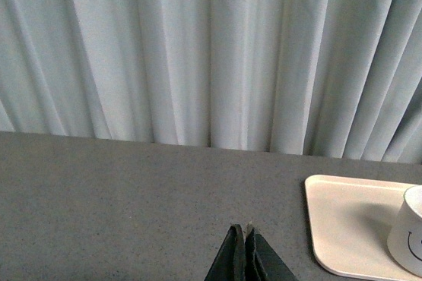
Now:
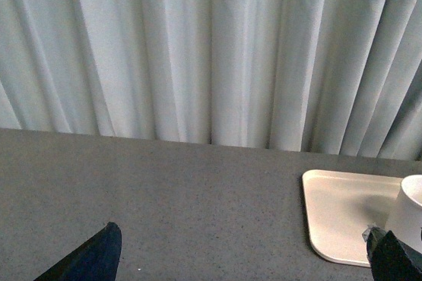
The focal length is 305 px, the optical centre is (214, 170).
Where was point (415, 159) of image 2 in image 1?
[421, 162]
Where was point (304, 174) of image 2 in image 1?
[307, 179]
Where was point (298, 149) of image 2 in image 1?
[300, 152]
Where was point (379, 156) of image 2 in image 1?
[384, 160]
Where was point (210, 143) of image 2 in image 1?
[209, 145]
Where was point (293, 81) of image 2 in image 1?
[295, 83]
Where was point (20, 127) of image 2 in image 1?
[14, 129]
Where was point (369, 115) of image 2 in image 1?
[373, 118]
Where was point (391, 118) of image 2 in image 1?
[396, 121]
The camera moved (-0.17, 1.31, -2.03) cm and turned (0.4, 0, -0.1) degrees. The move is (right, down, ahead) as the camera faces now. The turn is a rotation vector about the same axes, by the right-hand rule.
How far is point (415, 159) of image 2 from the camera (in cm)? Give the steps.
Match in image 1: (421, 162)
Lens distortion: small
Corrected for the turn = (421, 162) rotated by (-0.4, 0, 0.1) degrees = (421, 164)
Parallax in x = 421 - 415 = 6 px, too small to triangulate
Depth by eye: about 66.0 cm
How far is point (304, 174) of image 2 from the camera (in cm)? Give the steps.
Match in image 1: (307, 179)
Lens distortion: small
Corrected for the turn = (307, 179) rotated by (-0.4, 0, 0.1) degrees = (307, 181)
Parallax in y = 181 - 174 = 7 px, too small to triangulate
Depth by eye: about 56.6 cm
